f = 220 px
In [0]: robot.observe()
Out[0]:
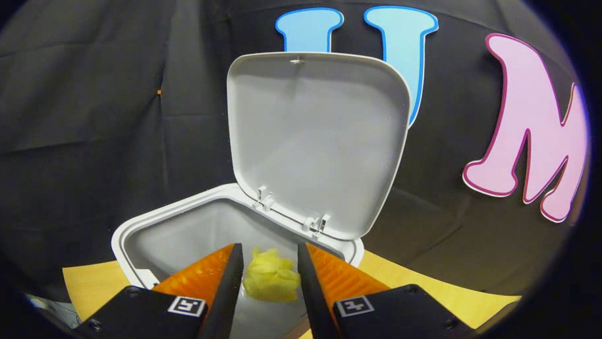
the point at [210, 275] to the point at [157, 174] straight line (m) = 0.639
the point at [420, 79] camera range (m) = 0.331
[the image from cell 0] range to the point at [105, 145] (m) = 0.430
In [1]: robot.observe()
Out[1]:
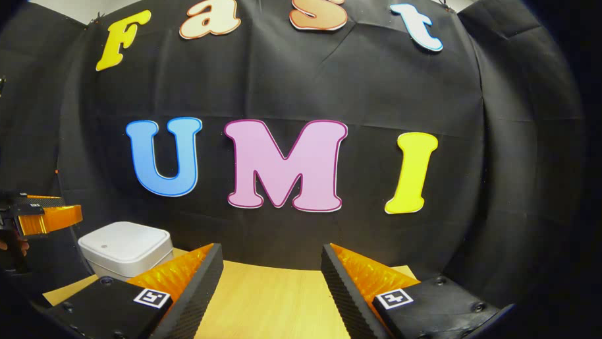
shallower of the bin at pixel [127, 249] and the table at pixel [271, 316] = bin
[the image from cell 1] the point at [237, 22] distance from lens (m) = 0.564
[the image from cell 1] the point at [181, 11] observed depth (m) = 0.512
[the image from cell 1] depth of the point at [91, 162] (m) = 0.654
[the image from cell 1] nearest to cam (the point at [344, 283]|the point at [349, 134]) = point at [344, 283]
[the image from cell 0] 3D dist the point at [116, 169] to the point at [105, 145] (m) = 0.093
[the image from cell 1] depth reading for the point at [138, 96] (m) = 0.609
